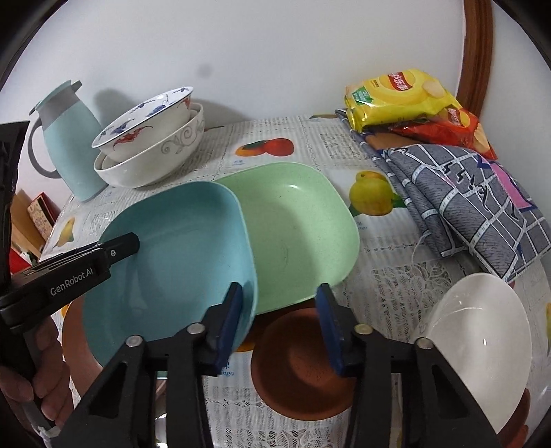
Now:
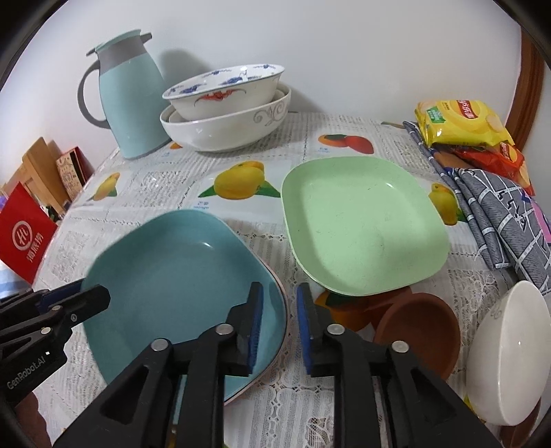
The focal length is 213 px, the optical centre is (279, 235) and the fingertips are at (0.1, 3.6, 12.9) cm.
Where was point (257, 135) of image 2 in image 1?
[175, 163]
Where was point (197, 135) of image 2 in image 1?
[123, 176]
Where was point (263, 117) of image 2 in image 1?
[171, 147]
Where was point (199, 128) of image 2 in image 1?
[125, 168]
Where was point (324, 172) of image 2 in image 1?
[231, 189]
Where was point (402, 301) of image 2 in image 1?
[285, 322]
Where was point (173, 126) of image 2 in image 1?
[103, 172]
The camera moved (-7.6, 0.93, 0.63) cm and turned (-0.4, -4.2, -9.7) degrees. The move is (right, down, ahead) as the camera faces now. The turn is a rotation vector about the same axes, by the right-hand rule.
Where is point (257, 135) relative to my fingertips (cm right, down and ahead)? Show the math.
In image 1: (175, 163)
Lens distortion: too large to triangulate
Depth ≈ 24.2 cm
Right of the camera ≈ -2.7 cm
Down from the camera ≈ -12.3 cm
From the fingertips = (right, down, depth) - fingertips = (-2.7, -12.3, 24.2) - (0.1, 3.6, 12.9) = (-2.8, -15.9, 11.3) cm
Between the fingers? no
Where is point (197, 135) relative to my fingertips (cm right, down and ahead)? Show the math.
In image 1: (123, 176)
Lens distortion: too large to triangulate
Depth ≈ 21.8 cm
Right of the camera ≈ -9.7 cm
Down from the camera ≈ -11.8 cm
From the fingertips = (right, down, depth) - fingertips = (-9.7, -11.8, 21.8) - (0.1, 3.6, 12.9) = (-9.8, -15.4, 8.9) cm
Between the fingers? no
